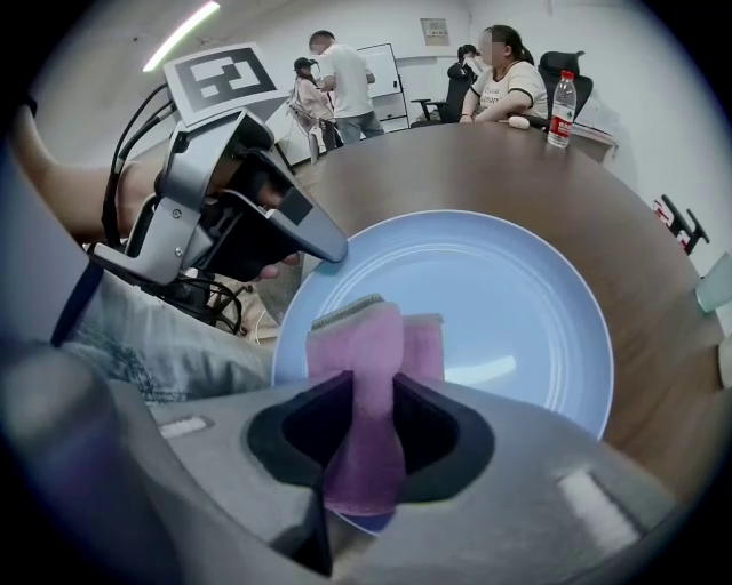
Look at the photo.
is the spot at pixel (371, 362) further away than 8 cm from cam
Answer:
yes
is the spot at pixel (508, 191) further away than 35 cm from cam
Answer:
no
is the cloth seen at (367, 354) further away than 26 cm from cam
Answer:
no
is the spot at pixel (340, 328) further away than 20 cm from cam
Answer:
no
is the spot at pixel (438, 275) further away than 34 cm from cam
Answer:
no
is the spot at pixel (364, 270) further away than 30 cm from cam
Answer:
no
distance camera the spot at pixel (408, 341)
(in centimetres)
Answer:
11.9 cm
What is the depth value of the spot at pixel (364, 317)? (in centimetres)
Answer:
12.1 cm
